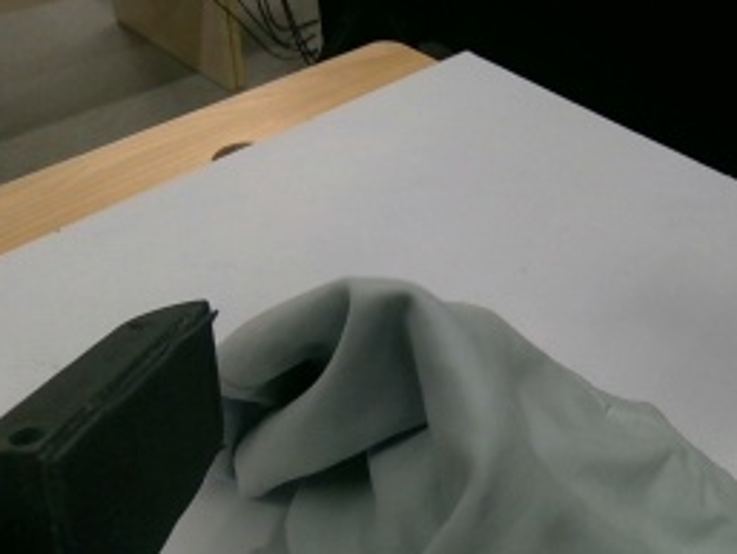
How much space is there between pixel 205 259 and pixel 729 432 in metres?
0.306

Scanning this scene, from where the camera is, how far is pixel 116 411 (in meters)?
0.068

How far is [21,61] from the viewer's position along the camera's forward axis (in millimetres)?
1738

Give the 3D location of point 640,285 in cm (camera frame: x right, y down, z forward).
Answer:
(17.1, 0.5, 37.3)

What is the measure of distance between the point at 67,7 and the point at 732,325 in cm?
215.9

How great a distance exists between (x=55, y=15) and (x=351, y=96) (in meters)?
1.762

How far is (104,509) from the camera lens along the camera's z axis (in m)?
0.066

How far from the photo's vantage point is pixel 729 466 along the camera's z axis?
285mm

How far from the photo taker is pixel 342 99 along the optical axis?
0.555m

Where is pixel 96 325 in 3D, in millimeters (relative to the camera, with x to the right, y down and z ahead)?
(-142, 26, 342)

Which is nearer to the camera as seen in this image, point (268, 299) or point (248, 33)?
point (268, 299)

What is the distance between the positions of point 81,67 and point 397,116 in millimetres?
1508

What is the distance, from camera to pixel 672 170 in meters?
0.464

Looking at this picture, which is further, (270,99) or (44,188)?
(270,99)

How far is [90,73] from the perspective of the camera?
171.1cm

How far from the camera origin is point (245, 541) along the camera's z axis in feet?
0.857

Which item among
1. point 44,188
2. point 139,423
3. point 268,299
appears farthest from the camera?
point 44,188
